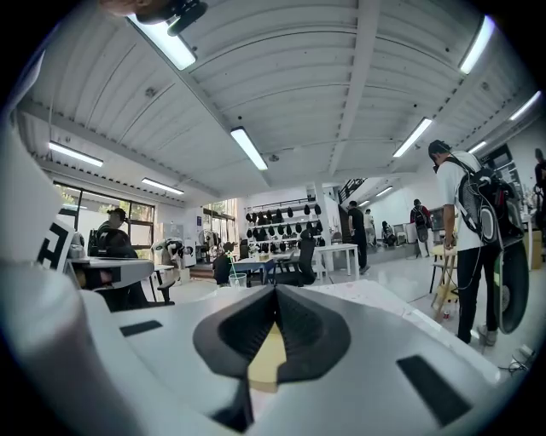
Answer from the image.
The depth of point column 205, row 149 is 2.27 m.
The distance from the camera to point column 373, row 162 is 3.15 m.
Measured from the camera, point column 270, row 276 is 2.32 m away.
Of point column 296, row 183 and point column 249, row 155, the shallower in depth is point column 249, row 155.
